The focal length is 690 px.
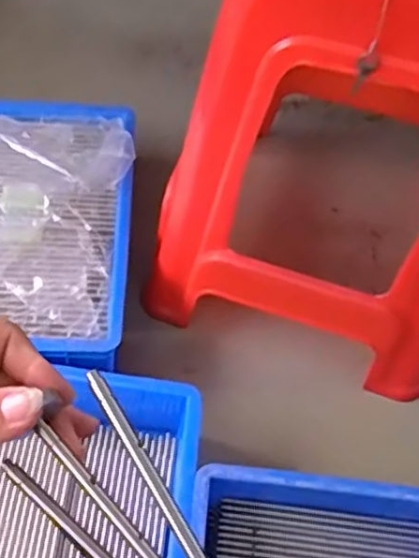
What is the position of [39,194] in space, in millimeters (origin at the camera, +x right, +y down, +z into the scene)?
(-219, -108, 885)

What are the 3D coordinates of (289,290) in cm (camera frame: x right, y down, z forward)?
(8.8, 1.6, 79.9)

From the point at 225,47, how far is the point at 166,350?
14.88 inches

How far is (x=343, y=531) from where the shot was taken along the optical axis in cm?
71.9

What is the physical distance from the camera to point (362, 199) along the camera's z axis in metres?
1.07

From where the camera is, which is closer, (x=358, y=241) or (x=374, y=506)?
(x=374, y=506)

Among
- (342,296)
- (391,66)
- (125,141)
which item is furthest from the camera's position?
(125,141)

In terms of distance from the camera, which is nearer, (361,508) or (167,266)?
(361,508)

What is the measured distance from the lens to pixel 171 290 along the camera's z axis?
0.88 m

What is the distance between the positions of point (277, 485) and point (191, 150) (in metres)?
0.36

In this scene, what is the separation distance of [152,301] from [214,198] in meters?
0.21

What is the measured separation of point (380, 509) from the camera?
0.72 meters

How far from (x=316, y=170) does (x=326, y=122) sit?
10.1 cm

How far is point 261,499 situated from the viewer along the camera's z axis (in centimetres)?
71.1

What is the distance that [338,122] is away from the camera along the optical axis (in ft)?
3.77

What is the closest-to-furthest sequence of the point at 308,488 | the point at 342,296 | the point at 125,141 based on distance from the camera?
1. the point at 308,488
2. the point at 342,296
3. the point at 125,141

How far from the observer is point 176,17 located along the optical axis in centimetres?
126.8

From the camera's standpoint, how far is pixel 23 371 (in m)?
0.31

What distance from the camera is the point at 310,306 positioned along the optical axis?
0.81 m

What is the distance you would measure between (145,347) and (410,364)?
0.32 meters

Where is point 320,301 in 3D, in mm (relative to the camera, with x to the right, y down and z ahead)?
(122, 29, 799)

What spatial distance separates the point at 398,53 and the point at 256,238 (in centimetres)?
40.9

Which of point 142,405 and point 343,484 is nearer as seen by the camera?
point 343,484
